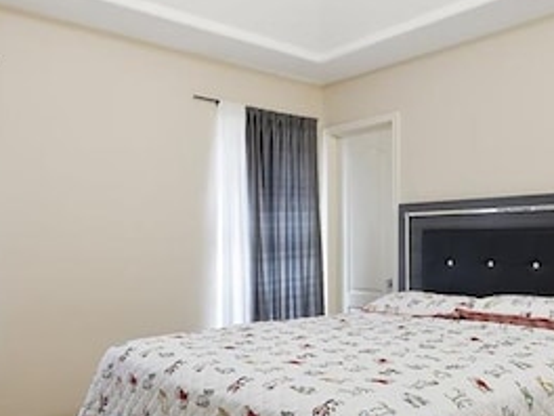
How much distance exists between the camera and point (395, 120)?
4205 millimetres

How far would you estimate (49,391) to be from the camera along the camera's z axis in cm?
328

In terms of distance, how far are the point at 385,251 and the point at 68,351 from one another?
92.9 inches

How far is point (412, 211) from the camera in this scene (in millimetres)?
3985

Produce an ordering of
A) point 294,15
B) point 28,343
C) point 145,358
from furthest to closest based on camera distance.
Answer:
point 294,15 → point 28,343 → point 145,358

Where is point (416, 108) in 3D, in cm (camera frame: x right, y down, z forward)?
(98, -68, 409)

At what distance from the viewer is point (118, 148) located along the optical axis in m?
3.64

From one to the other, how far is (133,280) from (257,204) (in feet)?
3.37

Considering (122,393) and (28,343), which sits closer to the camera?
(122,393)

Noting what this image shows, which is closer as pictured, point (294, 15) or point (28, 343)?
point (28, 343)

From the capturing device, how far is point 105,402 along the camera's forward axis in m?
2.35

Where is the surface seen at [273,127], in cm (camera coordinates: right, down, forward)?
(-2, -58, 432)

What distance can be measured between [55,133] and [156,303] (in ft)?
3.92

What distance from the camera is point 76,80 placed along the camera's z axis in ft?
11.5

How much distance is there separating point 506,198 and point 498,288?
0.54 metres

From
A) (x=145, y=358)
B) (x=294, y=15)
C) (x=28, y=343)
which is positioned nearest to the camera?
(x=145, y=358)

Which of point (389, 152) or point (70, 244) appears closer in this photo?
point (70, 244)

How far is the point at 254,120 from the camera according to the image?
4.22 meters

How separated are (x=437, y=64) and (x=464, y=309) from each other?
5.72 feet

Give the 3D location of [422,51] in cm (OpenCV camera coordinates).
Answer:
(99, -105, 398)

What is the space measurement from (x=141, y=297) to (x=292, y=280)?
1.16 m

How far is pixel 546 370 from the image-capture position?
195 centimetres

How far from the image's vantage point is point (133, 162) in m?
3.69
